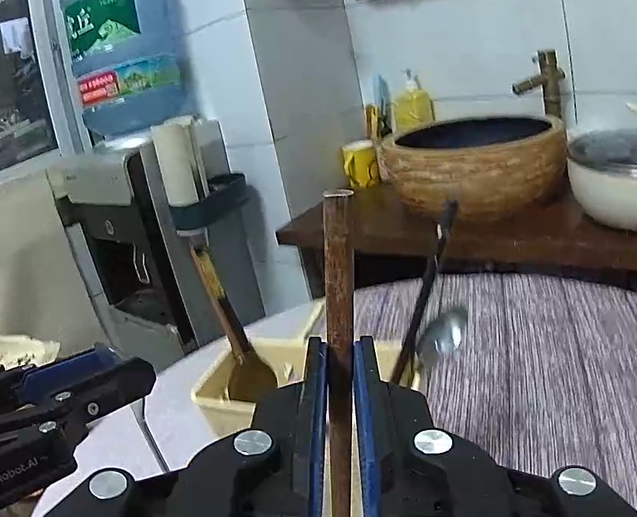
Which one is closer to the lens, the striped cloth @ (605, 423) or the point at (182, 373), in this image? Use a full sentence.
For the striped cloth @ (605, 423) versus the point at (182, 373), closer to the camera is the striped cloth @ (605, 423).

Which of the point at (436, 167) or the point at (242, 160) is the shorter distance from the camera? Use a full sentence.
Of the point at (436, 167) and the point at (242, 160), the one in front from the camera's view is the point at (436, 167).

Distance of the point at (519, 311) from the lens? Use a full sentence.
Along the camera's viewing axis, the point at (519, 311) is 54.9 centimeters out.

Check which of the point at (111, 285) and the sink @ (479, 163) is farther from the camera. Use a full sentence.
For the point at (111, 285) versus the sink @ (479, 163), the deeper object is the point at (111, 285).

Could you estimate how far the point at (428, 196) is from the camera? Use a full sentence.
The camera sees the point at (428, 196) at a depth of 83.7 centimeters.

